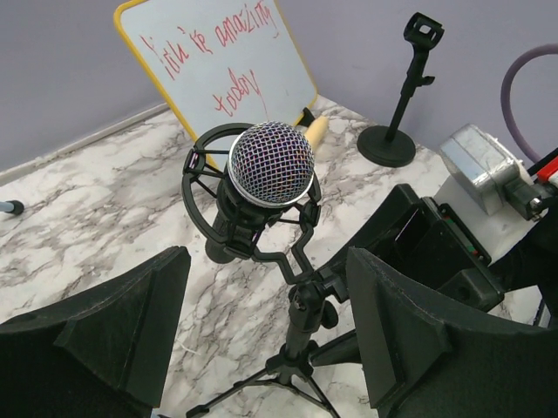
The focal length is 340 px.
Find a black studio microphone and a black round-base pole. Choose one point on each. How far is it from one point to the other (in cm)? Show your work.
Black studio microphone: at (268, 171), depth: about 18.9 cm
Black round-base pole: at (396, 152), depth: about 63.5 cm
Gap across the image: about 23.8 cm
Depth gap = 63.5 - 18.9 = 44.6 cm
Distance = sqrt(gap across the image^2 + depth gap^2) = sqrt(23.8^2 + 44.6^2) = 50.6 cm
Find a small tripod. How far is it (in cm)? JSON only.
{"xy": [310, 311], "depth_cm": 22.6}
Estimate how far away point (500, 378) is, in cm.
5.2
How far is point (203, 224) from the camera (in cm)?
21.5
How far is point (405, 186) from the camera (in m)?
0.24
